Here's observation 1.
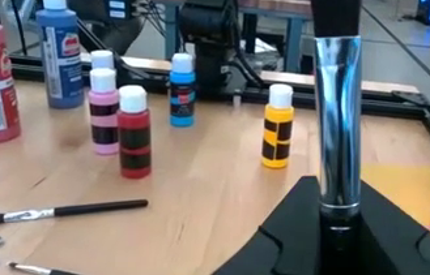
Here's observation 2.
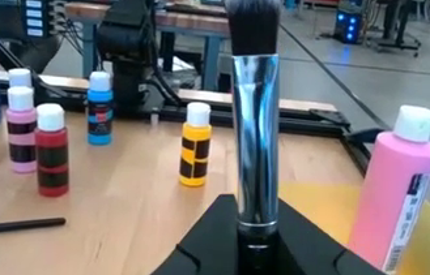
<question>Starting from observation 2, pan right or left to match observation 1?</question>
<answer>left</answer>
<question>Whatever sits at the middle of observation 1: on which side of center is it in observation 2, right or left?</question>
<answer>left</answer>
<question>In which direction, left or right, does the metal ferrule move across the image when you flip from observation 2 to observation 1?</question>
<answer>right</answer>
